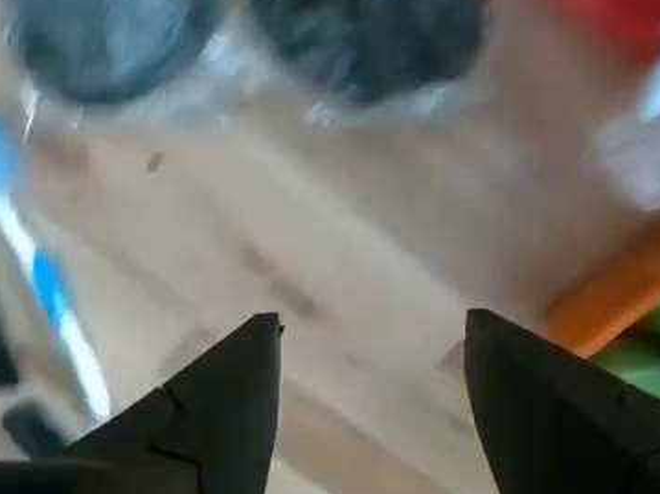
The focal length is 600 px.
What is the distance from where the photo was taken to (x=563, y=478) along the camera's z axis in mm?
72

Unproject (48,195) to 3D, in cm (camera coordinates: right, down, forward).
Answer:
(-12.9, -2.4, 27.1)

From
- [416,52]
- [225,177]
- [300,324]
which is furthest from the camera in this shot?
[300,324]

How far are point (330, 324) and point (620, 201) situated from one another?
0.448 ft

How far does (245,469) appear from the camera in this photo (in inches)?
3.04

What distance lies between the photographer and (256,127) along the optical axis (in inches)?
9.86

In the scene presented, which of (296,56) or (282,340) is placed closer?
(296,56)

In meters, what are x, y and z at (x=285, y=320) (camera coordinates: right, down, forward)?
(-0.021, 0.034, 0.282)

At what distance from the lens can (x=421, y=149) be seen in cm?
24.7

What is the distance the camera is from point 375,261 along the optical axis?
26.8cm

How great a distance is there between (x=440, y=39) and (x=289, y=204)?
0.306 feet

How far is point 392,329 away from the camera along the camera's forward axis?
279 millimetres

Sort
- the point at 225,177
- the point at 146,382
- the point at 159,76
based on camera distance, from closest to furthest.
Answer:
the point at 159,76 < the point at 225,177 < the point at 146,382

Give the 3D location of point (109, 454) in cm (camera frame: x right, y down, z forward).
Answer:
(-2.2, 2.0, 5.8)

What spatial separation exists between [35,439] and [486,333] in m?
0.307

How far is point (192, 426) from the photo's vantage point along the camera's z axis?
64 millimetres

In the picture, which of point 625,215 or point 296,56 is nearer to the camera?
point 296,56

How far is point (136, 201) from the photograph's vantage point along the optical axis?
268mm

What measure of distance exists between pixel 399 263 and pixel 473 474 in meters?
0.120

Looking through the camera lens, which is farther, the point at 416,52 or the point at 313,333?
the point at 313,333

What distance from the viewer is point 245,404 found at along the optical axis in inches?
3.02

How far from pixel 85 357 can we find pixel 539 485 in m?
0.262

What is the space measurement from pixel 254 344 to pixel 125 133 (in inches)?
7.68
